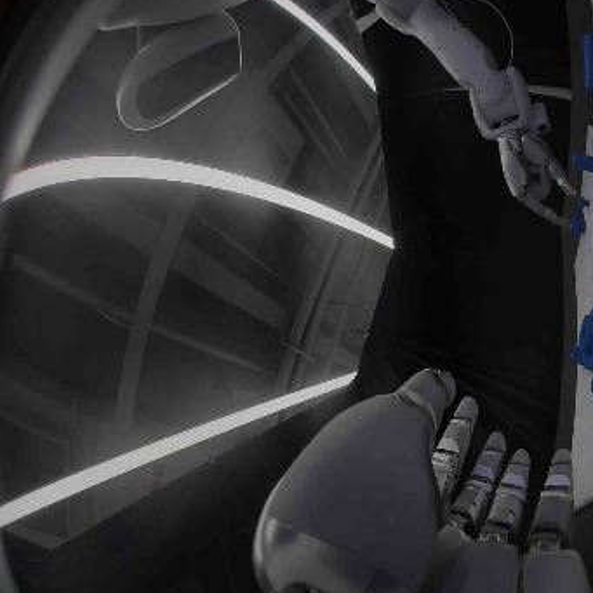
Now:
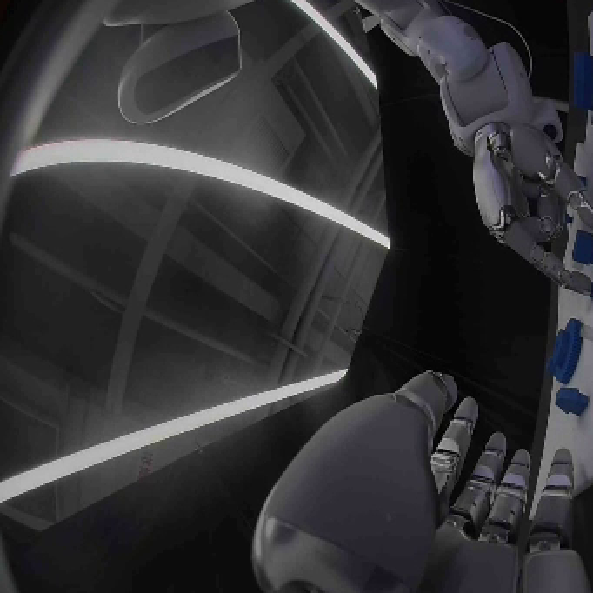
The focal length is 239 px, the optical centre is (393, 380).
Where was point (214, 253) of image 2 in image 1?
[218, 263]
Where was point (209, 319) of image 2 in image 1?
[216, 329]
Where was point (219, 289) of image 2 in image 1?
[225, 299]
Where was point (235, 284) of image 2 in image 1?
[241, 293]
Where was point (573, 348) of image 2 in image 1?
out of view
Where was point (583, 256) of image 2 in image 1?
moved
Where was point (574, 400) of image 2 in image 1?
out of view
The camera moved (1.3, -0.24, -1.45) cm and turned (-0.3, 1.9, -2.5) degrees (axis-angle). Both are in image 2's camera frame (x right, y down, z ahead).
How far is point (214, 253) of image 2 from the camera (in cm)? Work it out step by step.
In image 1: (218, 263)
Lens distortion: too large to triangulate
Depth by eye ≈ 157.9 cm
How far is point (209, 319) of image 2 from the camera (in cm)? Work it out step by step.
In image 1: (216, 329)
Lens distortion: too large to triangulate
Depth by eye ≈ 169.8 cm
